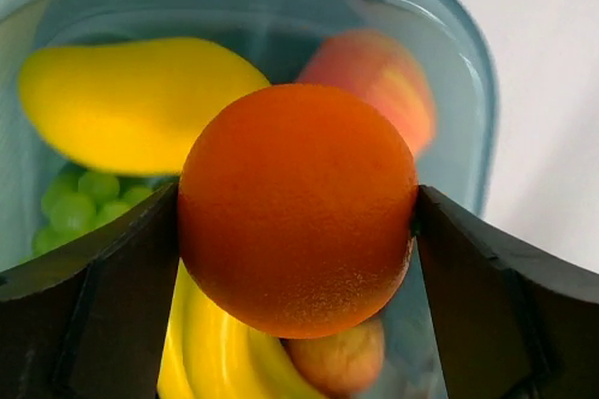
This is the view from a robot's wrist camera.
Q: More than 8 centimeters wide: is that true of the round orange toy fruit at x=298, y=185?
A: no
Q: The peach at x=360, y=61 — depth?
A: 22.6 centimeters
Q: The yellow fruit at x=124, y=109 and the round orange toy fruit at x=298, y=185: which one is nearer to the camera?
A: the round orange toy fruit
